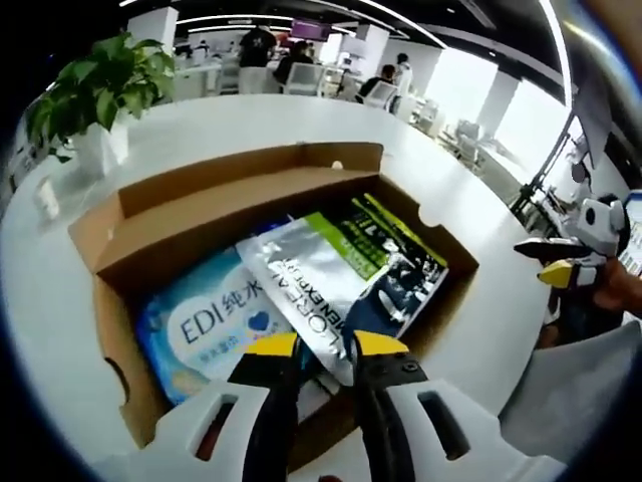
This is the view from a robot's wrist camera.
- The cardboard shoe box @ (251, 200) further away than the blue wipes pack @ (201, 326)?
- Yes.
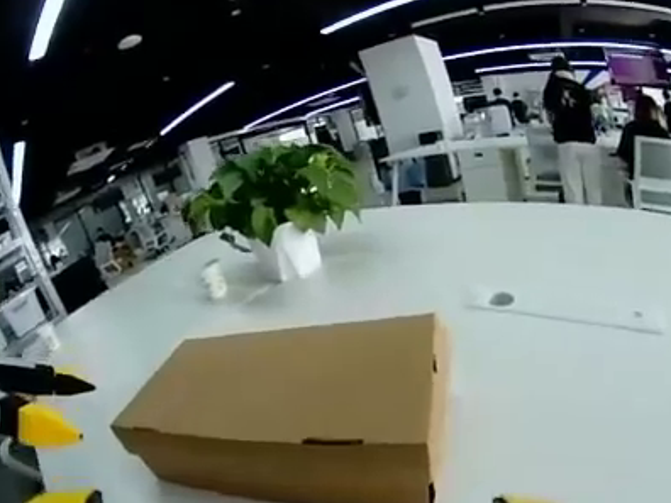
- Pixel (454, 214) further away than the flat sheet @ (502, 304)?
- Yes.
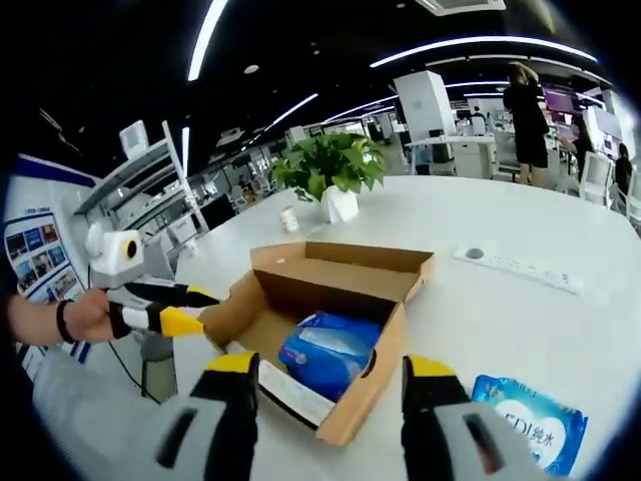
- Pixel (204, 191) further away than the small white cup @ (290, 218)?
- Yes.
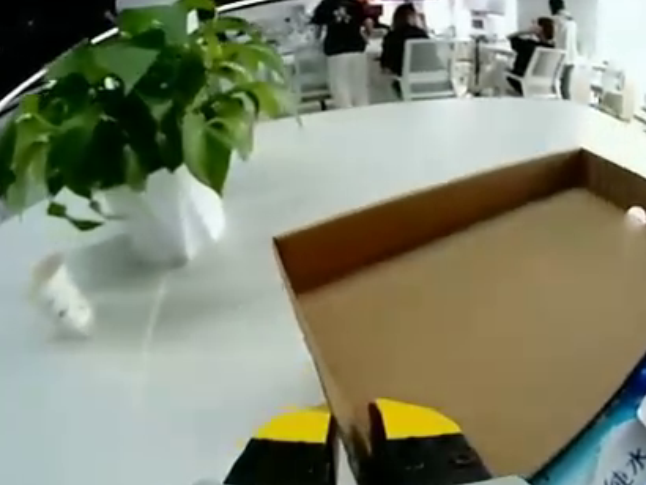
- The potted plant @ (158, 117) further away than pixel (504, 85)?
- No.
